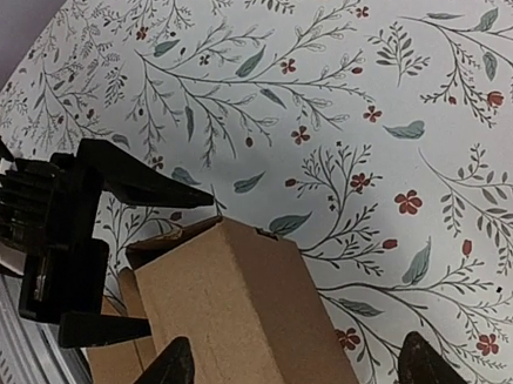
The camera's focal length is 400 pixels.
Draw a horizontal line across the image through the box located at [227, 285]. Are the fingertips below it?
yes
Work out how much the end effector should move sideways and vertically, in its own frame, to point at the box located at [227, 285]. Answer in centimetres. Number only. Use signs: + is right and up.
-2.8, -3.7
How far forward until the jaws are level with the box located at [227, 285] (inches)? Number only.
2.5
